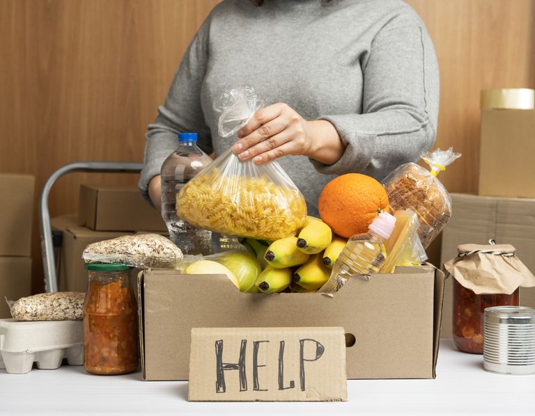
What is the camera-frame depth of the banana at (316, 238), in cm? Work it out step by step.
Edges: (322, 220), (303, 253)
Real size across the view: about 4.8 cm
Size in pixels = sqrt((322 - 303)^2 + (253 - 220)^2) = 38 px
Focal length: about 1170 px
Depth = focal length * real size / size in pixels = 1170 * 4.8 / 38 = 147.8 cm
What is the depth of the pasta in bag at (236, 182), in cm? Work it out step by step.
Edges: (241, 87), (241, 237)
Real size across the view: about 20.0 cm
Size in pixels = 237 - 87 = 150 px
Depth = focal length * real size / size in pixels = 1170 * 20.0 / 150 = 156.0 cm
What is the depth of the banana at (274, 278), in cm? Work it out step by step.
Edges: (256, 280), (291, 280)
Real size across the view: about 4.6 cm
Size in pixels = 291 - 256 = 35 px
Depth = focal length * real size / size in pixels = 1170 * 4.6 / 35 = 153.8 cm
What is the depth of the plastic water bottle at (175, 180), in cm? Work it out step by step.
Edges: (185, 132), (187, 254)
Real size across the view: about 18.2 cm
Size in pixels = sqrt((187 - 185)^2 + (254 - 132)^2) = 122 px
Depth = focal length * real size / size in pixels = 1170 * 18.2 / 122 = 174.5 cm
